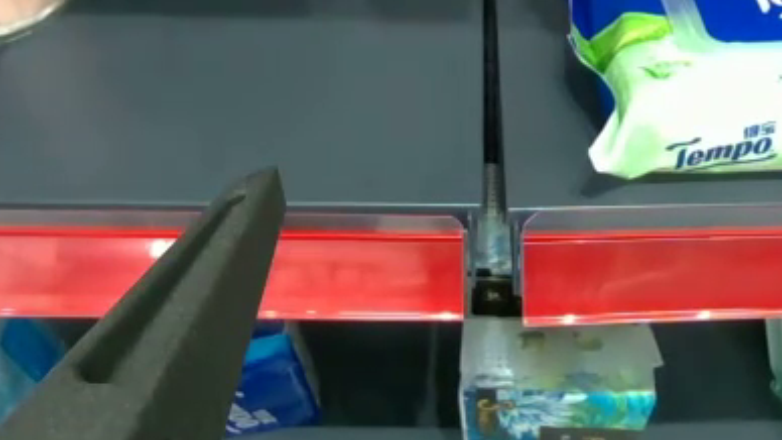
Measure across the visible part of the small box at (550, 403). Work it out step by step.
True size ≈ 13.8 cm
Endpoints: (460, 400), (651, 408)
Size in the image = sqrt((651 - 460)^2 + (408 - 400)^2) = 191 px
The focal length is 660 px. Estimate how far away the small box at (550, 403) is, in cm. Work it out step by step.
Distance = focal length * true size / size in the image = 660 * 13.8 / 191 = 47.7 cm
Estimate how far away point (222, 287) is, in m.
0.096
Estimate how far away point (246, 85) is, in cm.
31.3
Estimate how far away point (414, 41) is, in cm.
34.0
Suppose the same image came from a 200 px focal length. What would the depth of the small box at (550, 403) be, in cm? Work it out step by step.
Distance = focal length * true size / size in the image = 200 * 13.8 / 191 = 14.5 cm
